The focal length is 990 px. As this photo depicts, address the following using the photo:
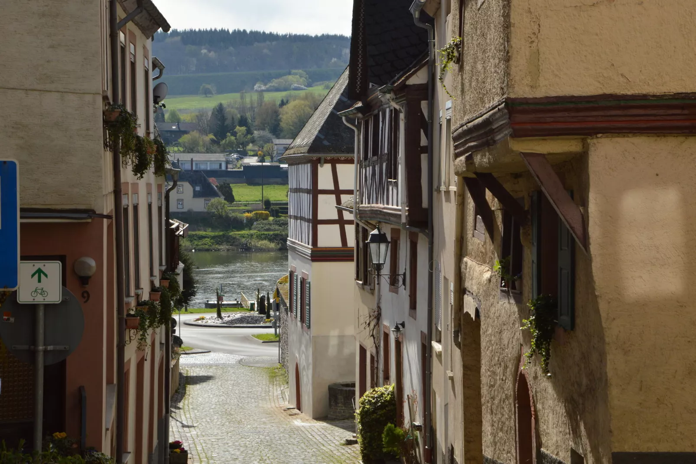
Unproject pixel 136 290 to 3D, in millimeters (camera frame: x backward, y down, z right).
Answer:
(-12953, 766, -2762)

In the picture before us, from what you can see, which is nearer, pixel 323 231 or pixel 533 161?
pixel 533 161

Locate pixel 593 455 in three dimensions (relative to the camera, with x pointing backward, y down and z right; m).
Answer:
(-6.47, 1.45, 1.60)

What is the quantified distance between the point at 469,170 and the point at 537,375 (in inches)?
71.7

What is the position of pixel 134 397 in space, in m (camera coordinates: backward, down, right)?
(-13.42, 2.23, -2.89)

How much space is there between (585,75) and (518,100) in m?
0.48

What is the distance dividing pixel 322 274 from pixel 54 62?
1644cm

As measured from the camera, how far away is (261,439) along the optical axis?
2097cm

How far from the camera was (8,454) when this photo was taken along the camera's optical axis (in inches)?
313

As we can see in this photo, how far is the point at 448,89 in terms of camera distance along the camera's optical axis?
1276 centimetres

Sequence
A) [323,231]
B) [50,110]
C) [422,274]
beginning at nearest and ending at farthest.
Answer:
[50,110]
[422,274]
[323,231]

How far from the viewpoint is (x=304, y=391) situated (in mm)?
26500

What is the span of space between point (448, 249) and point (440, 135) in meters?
1.93

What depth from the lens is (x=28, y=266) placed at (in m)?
6.11

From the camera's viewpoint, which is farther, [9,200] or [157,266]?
[157,266]

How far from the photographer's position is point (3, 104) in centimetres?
930

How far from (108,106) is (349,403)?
52.5 feet

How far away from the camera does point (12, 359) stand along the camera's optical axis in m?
9.47

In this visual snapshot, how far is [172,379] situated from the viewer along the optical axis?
28.5m

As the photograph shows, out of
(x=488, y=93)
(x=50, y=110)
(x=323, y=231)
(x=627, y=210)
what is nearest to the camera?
(x=627, y=210)

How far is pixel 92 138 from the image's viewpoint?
9.52 m

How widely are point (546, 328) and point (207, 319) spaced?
4808 centimetres
